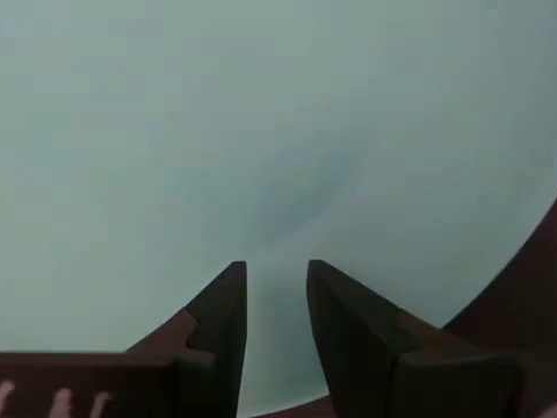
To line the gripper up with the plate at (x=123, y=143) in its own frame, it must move 3.3 centimeters up.
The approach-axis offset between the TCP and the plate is 2.6 centimeters.
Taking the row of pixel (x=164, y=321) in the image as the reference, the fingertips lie above it.
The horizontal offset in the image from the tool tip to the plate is 4.8 centimeters to the left.
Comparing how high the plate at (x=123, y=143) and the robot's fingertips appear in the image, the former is higher.
